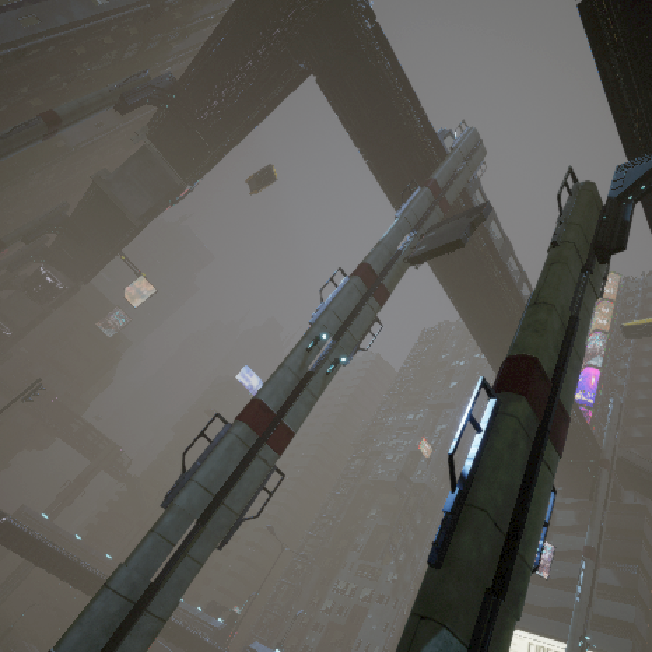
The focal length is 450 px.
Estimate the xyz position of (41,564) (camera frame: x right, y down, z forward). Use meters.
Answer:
(-24.27, 20.78, 39.44)

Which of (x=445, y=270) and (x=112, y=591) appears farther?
(x=445, y=270)

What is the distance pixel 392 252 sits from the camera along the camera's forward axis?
76.5ft

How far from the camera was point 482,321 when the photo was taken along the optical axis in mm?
37255

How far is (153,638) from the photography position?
41.6 ft

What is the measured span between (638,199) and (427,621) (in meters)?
13.0

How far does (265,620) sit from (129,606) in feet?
206

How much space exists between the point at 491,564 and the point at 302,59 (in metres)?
32.8

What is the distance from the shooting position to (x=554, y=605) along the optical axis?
39016 mm

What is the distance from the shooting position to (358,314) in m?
20.9

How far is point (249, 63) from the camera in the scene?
3302 cm

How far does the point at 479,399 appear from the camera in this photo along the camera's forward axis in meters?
74.7

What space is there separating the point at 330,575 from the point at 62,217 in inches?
2298

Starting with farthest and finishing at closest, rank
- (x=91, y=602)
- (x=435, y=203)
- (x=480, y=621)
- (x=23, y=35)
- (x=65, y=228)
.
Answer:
(x=65, y=228)
(x=23, y=35)
(x=435, y=203)
(x=91, y=602)
(x=480, y=621)

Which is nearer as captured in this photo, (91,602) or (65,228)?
(91,602)

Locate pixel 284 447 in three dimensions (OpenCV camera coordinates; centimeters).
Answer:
(-147, 464, 1679)

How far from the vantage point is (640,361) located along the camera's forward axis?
2193 inches

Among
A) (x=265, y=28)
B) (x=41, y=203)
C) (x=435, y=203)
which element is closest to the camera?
(x=435, y=203)

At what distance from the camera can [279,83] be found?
110ft

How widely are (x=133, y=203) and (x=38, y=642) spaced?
232 ft

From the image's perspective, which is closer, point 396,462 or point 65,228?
point 65,228

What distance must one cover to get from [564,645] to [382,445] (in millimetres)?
43903

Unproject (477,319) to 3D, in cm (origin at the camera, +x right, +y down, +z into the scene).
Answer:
(1317, -42, 3740)
